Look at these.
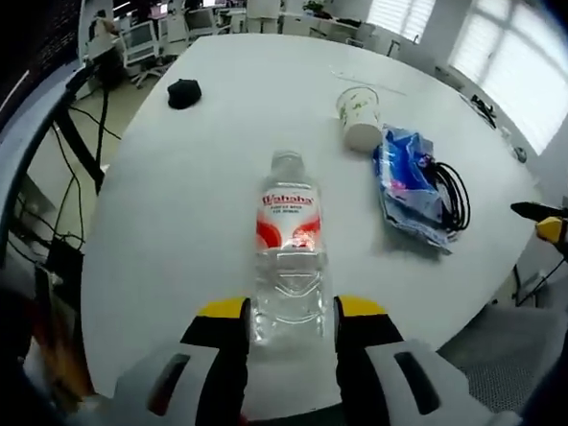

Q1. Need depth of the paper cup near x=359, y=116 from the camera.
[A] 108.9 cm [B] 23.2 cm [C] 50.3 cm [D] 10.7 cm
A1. B

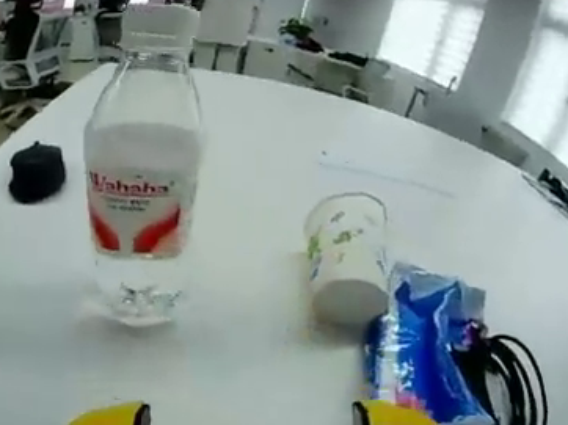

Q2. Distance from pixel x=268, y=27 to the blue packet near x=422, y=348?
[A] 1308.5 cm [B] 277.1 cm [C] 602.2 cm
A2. C

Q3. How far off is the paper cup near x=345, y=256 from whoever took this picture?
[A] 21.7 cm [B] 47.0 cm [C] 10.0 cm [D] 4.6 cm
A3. A

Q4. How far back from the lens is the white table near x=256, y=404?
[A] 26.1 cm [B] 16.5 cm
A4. B

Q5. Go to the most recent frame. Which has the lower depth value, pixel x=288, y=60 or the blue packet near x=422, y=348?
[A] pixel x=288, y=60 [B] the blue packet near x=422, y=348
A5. B

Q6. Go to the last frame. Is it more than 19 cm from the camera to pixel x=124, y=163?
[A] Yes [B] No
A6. B

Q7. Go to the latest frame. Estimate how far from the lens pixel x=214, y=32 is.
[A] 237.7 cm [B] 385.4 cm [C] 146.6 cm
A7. A

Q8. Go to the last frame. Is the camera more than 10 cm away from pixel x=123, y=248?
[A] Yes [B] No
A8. A

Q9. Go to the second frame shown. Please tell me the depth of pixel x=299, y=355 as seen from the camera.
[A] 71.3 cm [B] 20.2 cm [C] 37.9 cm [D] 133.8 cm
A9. B

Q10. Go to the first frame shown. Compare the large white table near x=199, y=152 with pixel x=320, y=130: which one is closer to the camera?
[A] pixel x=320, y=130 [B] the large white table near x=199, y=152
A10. B

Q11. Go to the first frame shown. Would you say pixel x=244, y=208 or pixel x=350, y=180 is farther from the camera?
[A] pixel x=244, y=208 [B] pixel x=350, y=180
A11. B

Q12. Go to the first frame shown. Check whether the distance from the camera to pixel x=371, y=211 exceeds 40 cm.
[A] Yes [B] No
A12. B

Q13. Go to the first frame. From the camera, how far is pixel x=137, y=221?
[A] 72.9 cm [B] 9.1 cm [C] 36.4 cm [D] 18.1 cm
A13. D

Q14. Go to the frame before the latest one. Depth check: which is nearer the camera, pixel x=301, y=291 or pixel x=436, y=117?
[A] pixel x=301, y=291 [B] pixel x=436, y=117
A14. A

